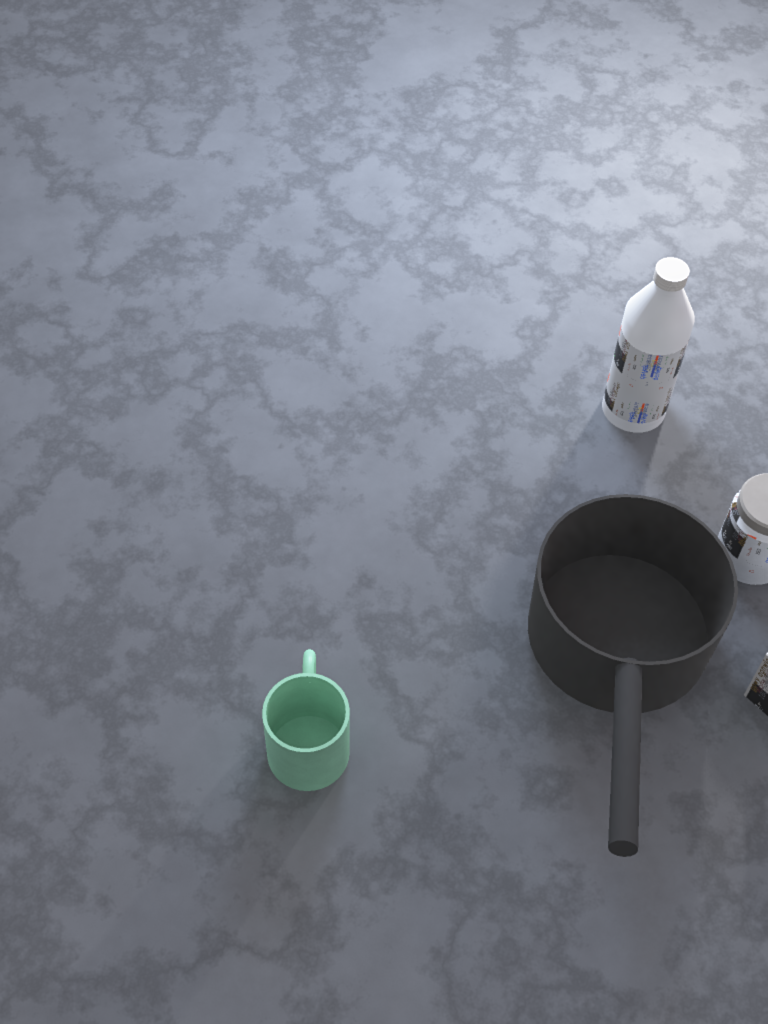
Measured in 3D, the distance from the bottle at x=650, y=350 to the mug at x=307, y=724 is 0.47 m.
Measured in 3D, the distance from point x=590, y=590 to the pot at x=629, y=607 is 0.04 m.
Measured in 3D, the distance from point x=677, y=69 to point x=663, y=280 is 0.60 m.
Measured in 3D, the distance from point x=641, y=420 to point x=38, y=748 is 0.65 m.
